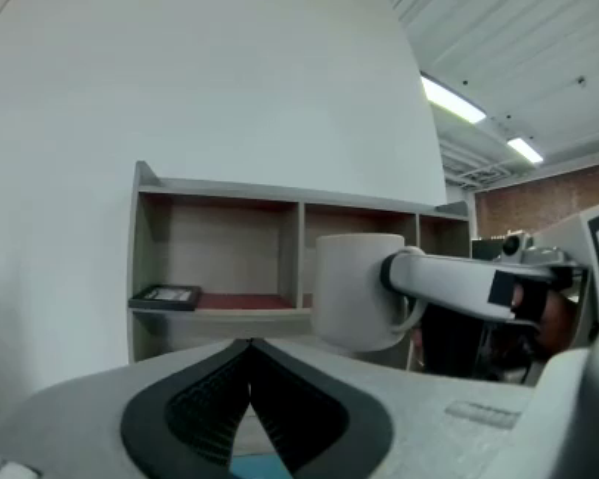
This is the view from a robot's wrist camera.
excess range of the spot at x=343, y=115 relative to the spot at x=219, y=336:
16 cm
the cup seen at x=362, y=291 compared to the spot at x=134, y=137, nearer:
The cup seen at x=362, y=291
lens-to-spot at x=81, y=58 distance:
35 cm
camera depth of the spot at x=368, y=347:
17 cm
